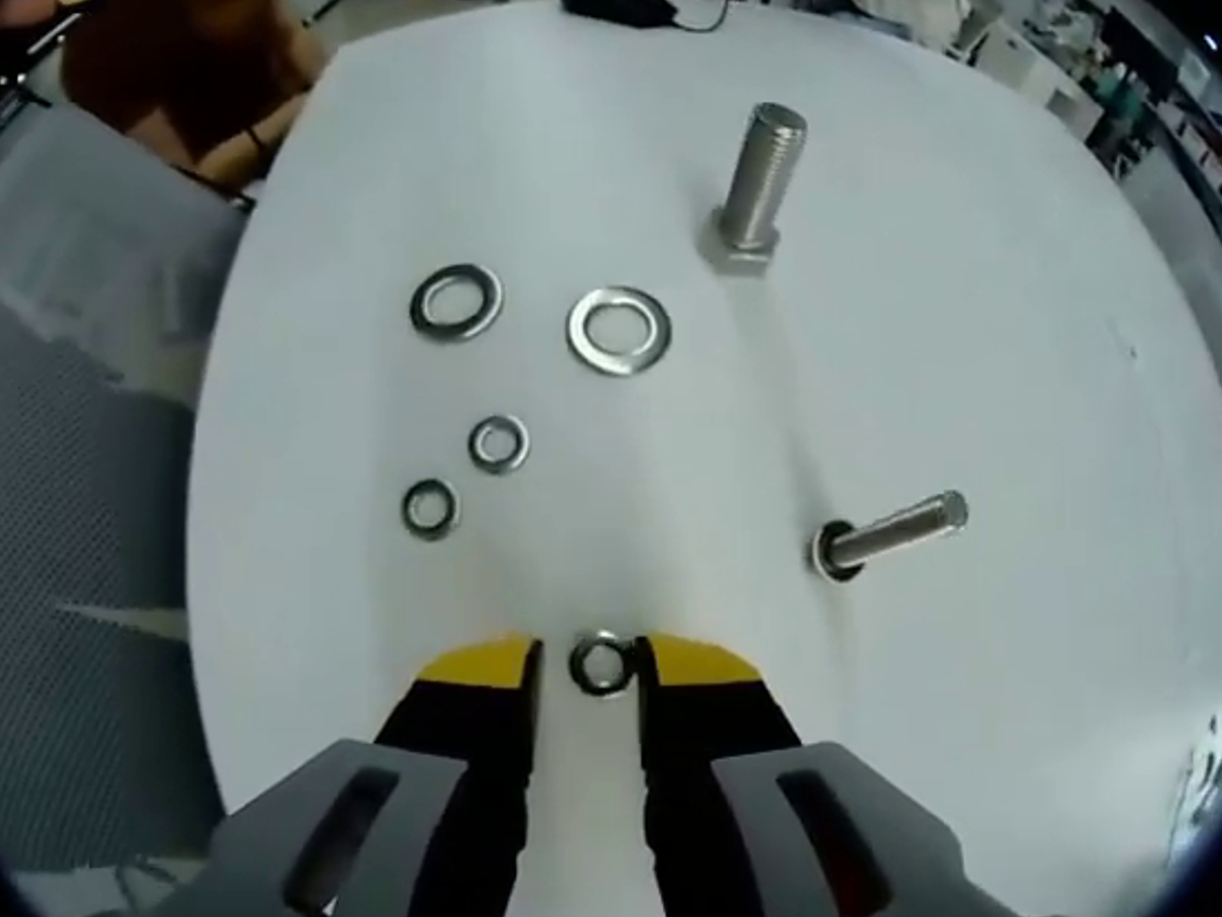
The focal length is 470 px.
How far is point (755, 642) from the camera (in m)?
0.12
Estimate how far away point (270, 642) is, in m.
0.12
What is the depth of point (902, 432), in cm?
14.2
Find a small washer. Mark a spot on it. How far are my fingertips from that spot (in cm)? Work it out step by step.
Where the fingertips would meet: pixel (582, 646), depth ≈ 12.5 cm
Small washer: pixel (604, 361), depth ≈ 15.6 cm
Forward = object depth - fingertip depth = 15.6 - 12.5 = 3.1 cm
Right of the fingertips ≈ 0.8 cm
Down from the fingertips ≈ -8.5 cm
Distance = √(forward² + right² + down²) = √(3.1² + 0.8² + (-8.5)²) = 9.1 cm
